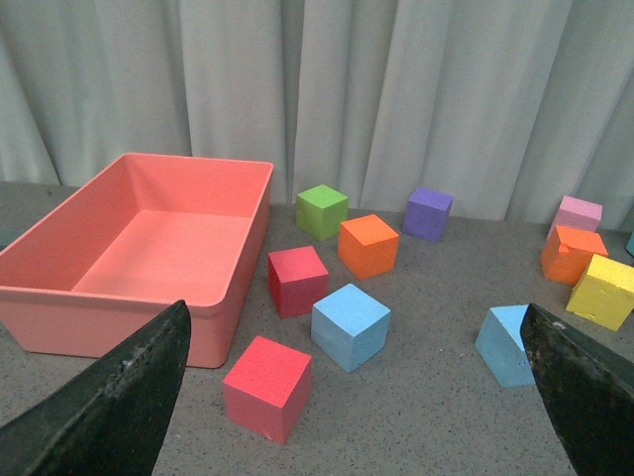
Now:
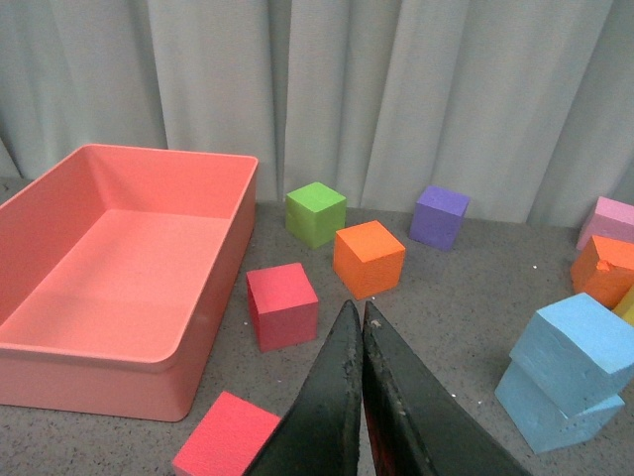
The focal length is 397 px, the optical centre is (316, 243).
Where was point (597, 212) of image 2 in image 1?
[561, 208]
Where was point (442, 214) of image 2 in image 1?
[430, 210]
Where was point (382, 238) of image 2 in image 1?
[380, 227]
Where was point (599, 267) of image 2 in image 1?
[561, 250]
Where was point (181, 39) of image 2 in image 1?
[209, 65]
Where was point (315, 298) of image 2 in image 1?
[326, 272]
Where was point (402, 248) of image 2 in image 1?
[397, 235]
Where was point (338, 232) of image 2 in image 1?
[342, 223]
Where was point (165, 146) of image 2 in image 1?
[192, 156]
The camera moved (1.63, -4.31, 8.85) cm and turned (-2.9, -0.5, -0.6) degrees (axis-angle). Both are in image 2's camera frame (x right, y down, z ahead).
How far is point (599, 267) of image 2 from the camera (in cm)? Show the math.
Match in image 1: (561, 250)
Lens distortion: small
Corrected for the turn = (561, 250) rotated by (2.9, 0.5, 0.6) degrees = (566, 232)
Parallax in y = 232 − 267 = -35 px
Pixels from centre = 232 − 243 = -11 px
Depth = (focal length × move down − pixels from centre × move ahead) / parallax = (397 × (-4.31) − (-11) × 8.85) / (-35) = (-1711.07 − (-97.35)) / (-35) = -1613.72 / (-35) = 46.1 cm
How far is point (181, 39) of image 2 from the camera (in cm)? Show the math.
Match in image 1: (209, 65)
Lens distortion: small
Corrected for the turn = (209, 65) rotated by (2.9, 0.5, 0.6) degrees = (212, 40)
Parallax in x = 212 − 181 = 31 px
Pixels from centre = 212 − 316 = -104 px
Depth = (focal length × move right − pixels from centre × move ahead) / parallax = (397 × 1.63 − (-104) × 8.85) / 31 = (647.11 − (-920.4)) / 31 = 1567.51 / 31 = 50.6 cm
